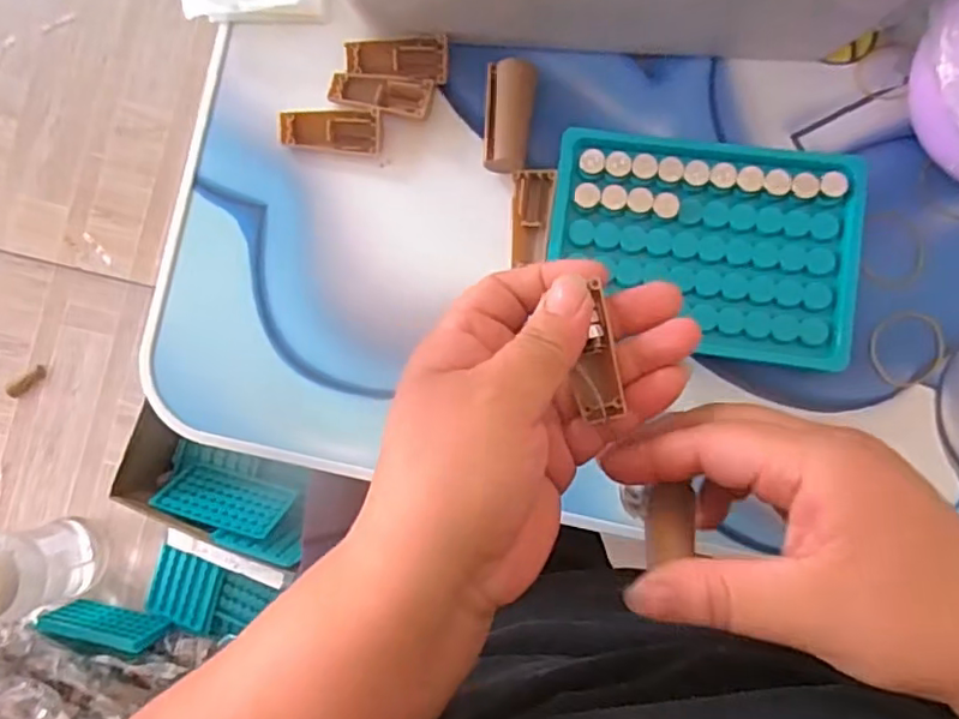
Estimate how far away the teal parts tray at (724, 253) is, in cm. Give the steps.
Endpoints: (549, 231), (859, 265)
Real span ≈ 13.8 cm
Span in the image = √((859 − 549)² + (265 − 231)²) = 312 px
Focal length ≈ 710 px
Distance = focal length × real span / span in the image = 710 × 13.8 / 312 = 31.4 cm
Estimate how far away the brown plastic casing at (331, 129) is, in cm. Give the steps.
Endpoints: (279, 127), (382, 134)
Real span ≈ 5.0 cm
Span in the image = √((382 − 279)² + (134 − 127)²) = 103 px
Distance = focal length × real span / span in the image = 710 × 5.0 / 103 = 34.5 cm
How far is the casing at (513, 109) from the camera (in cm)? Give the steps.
Endpoints: (514, 57), (505, 174)
Real span ≈ 5.4 cm
Span in the image = √((514 − 505)² + (174 − 57)²) = 117 px
Distance = focal length × real span / span in the image = 710 × 5.4 / 117 = 32.8 cm
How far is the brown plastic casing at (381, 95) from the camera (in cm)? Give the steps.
Endpoints: (329, 84), (432, 102)
Real span ≈ 5.0 cm
Span in the image = √((432 − 329)² + (102 − 84)²) = 105 px
Distance = focal length × real span / span in the image = 710 × 5.0 / 105 = 33.8 cm
